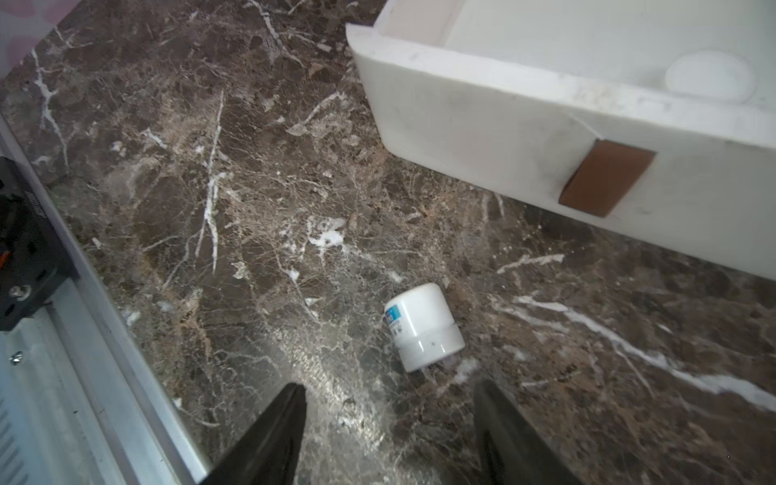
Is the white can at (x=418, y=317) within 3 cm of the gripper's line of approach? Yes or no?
yes
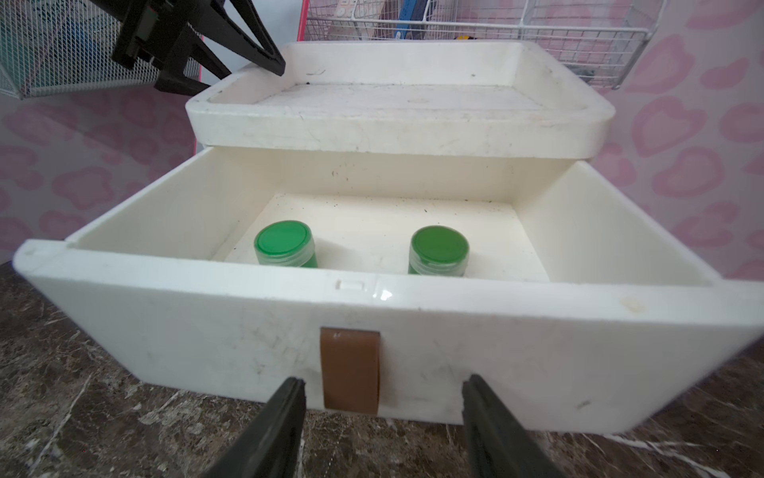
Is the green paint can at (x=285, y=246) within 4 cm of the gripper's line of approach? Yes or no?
no
